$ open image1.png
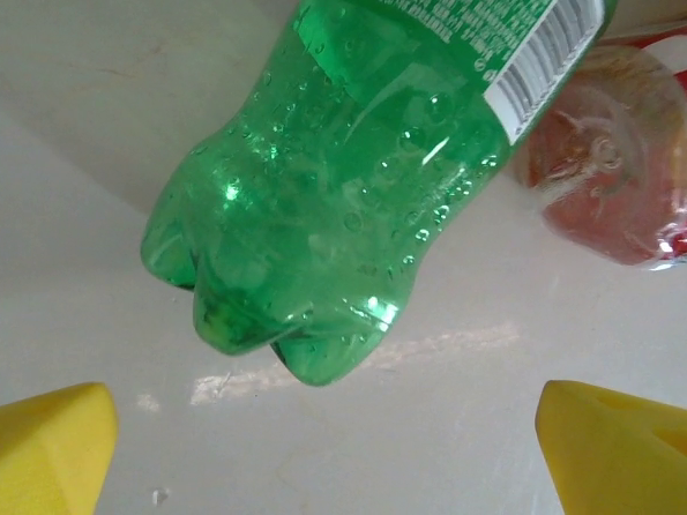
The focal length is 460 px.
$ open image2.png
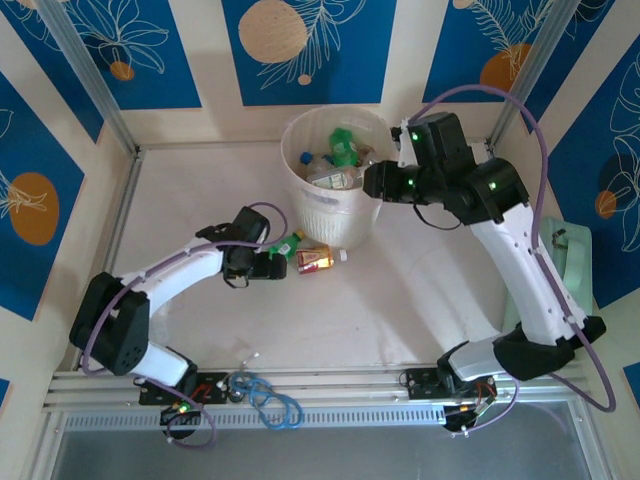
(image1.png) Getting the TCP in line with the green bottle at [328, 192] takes 0.0 centimetres right and 4.2 centimetres up.
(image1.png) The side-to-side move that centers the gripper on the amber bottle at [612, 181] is 7.3 centimetres right.
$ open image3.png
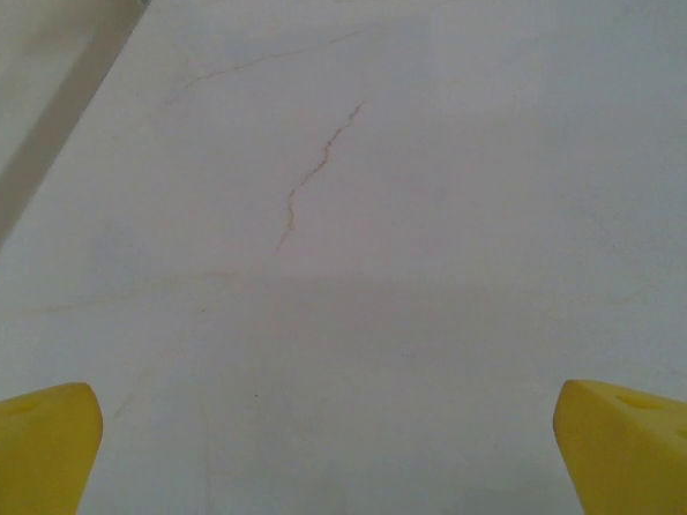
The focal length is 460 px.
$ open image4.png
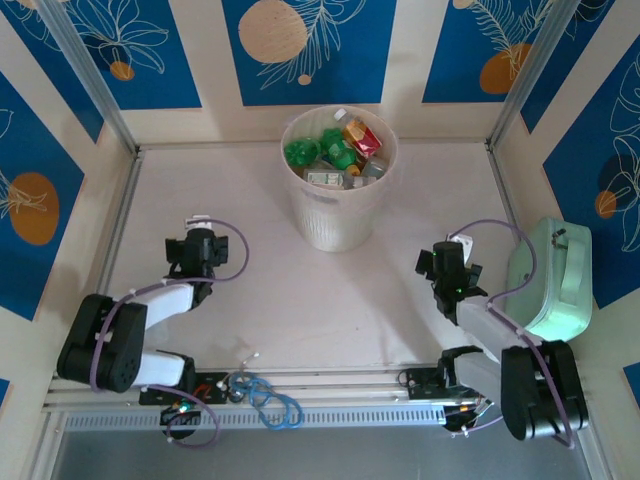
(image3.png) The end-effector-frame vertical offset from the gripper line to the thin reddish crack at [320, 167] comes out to 0.5 centimetres up.
